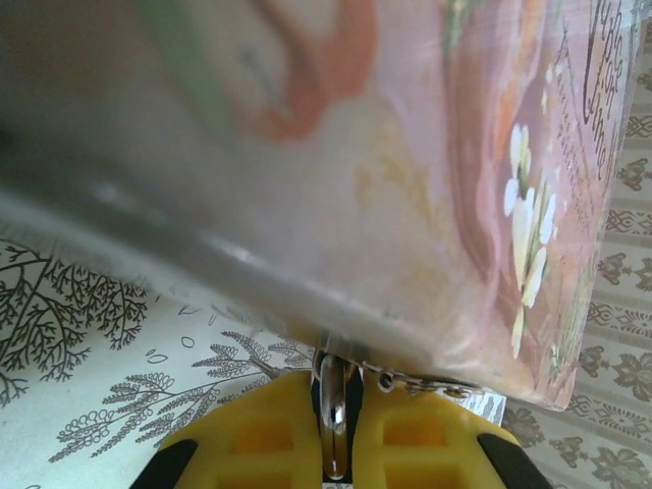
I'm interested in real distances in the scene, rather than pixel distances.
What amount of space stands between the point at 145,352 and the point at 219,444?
0.061m

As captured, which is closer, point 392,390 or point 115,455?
point 392,390

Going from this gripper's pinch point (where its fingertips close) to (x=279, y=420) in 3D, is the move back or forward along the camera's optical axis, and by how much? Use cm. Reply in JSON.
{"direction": "back", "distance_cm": 2.2}

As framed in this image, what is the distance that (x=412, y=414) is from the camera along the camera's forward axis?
0.072 m

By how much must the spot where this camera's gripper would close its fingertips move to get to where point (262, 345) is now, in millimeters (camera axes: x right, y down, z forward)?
(-27, 4, 58)

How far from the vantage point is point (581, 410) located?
585 millimetres

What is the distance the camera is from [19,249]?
0.278 ft

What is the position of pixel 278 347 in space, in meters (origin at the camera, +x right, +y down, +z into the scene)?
(-0.020, 0.041, 0.159)

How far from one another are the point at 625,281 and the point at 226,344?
2.080ft

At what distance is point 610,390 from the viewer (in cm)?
56.7

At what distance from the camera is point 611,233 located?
584 millimetres

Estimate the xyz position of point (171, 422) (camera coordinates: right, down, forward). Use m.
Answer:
(-0.050, 0.056, 0.125)

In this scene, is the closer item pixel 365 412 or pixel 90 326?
pixel 365 412

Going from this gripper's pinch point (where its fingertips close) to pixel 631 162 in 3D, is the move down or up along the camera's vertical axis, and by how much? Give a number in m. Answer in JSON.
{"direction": "up", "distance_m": 0.156}

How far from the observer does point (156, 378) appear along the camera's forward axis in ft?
0.386

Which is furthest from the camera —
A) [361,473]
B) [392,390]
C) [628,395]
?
[628,395]

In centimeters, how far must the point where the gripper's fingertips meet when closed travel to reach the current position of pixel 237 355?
6.0

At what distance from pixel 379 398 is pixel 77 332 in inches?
2.98

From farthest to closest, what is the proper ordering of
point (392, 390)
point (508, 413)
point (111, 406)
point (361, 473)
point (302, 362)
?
point (508, 413), point (302, 362), point (111, 406), point (392, 390), point (361, 473)

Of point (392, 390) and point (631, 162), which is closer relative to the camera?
point (392, 390)

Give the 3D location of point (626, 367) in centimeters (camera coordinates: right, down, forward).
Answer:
(42.3, 17.4, 56.0)

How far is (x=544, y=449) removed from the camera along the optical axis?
0.608 metres

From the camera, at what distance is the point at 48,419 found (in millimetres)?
96

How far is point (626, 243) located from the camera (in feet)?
1.879

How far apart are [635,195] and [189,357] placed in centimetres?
67.1

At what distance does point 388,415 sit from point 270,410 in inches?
0.85

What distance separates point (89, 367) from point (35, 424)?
0.052 feet
